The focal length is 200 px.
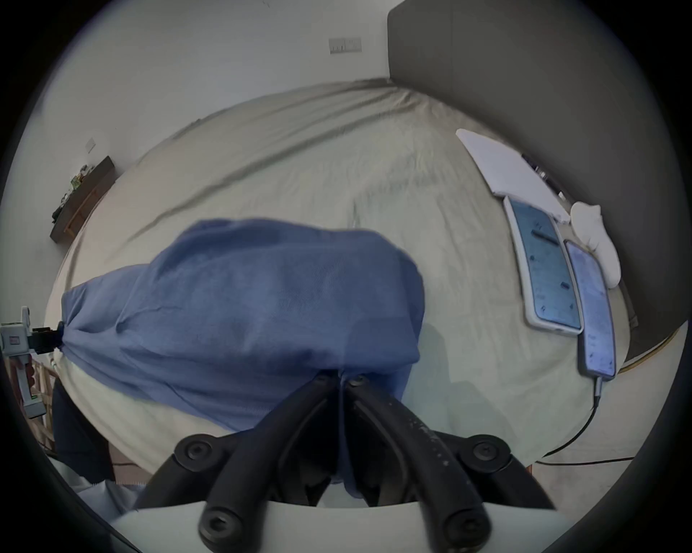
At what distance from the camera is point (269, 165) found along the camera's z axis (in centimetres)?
25.4

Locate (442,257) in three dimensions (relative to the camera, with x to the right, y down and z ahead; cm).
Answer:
(7.7, -1.6, 15.3)

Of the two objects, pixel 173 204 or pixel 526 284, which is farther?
pixel 173 204

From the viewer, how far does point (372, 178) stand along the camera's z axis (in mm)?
209

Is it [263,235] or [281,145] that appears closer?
[263,235]

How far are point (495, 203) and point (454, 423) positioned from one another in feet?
0.74

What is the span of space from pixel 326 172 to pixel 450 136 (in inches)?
9.86

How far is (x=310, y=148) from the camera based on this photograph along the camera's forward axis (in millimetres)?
268

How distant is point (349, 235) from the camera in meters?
0.16

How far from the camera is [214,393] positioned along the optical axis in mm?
109

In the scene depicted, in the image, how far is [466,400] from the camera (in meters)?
0.10

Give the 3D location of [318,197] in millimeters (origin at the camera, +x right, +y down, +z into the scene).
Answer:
(-29, -82, 199)

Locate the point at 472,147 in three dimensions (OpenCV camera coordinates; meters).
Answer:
(0.205, -0.210, 0.247)

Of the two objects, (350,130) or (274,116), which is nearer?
(350,130)

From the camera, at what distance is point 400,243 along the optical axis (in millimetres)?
162

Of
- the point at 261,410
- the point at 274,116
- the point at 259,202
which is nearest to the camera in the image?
the point at 261,410

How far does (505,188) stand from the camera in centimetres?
18.5

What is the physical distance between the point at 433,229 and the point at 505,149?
306 millimetres

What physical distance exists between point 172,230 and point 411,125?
0.44 m

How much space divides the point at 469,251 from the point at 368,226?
0.298 ft

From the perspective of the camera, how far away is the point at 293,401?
0.07 metres

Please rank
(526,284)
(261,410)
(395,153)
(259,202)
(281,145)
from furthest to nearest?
(281,145) > (395,153) > (259,202) > (526,284) > (261,410)

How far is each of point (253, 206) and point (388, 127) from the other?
0.28 meters
